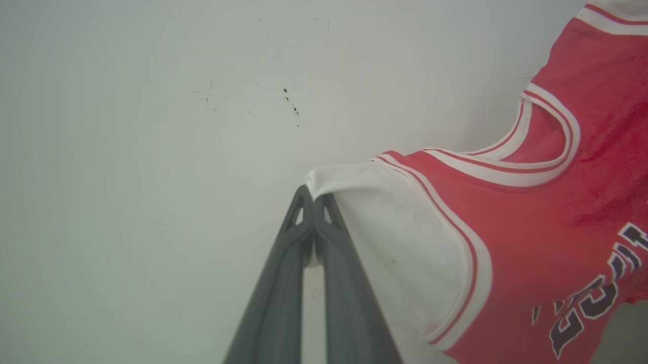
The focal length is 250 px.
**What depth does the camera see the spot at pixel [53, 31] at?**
24.0 cm

